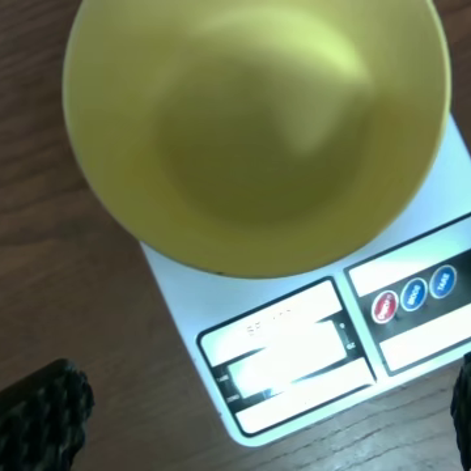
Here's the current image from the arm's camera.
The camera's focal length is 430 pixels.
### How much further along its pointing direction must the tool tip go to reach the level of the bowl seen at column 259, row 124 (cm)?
Around 10.7 centimetres.

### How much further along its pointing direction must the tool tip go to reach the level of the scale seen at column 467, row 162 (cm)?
Around 11.5 centimetres.

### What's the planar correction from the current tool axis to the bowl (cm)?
Left 0.6 centimetres and up 3.6 centimetres.

